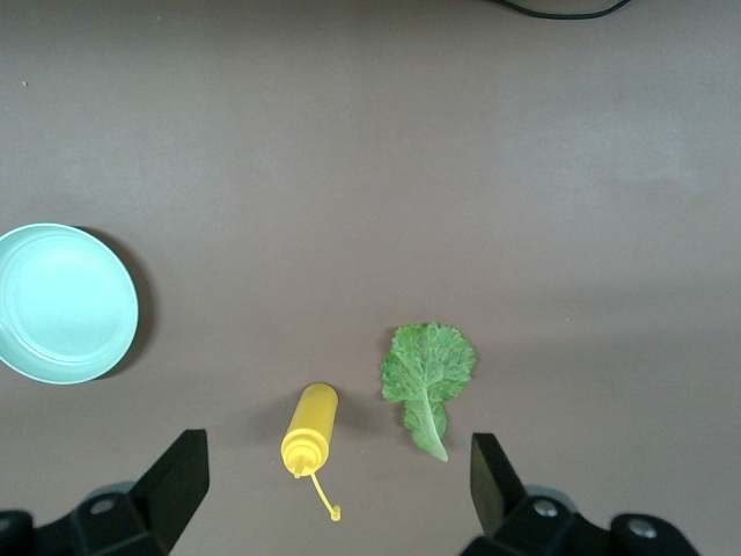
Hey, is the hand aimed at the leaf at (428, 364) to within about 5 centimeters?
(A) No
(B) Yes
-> A
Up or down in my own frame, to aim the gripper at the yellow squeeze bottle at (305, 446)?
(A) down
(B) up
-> A
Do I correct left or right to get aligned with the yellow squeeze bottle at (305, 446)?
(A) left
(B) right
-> A
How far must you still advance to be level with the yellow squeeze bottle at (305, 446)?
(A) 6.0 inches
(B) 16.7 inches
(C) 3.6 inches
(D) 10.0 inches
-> D
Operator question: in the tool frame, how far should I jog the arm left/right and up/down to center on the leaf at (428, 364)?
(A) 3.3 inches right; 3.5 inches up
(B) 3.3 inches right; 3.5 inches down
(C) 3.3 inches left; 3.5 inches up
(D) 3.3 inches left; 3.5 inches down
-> B
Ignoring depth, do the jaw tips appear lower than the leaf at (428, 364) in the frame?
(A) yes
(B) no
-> A
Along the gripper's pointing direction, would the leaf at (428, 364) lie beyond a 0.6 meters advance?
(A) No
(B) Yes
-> A
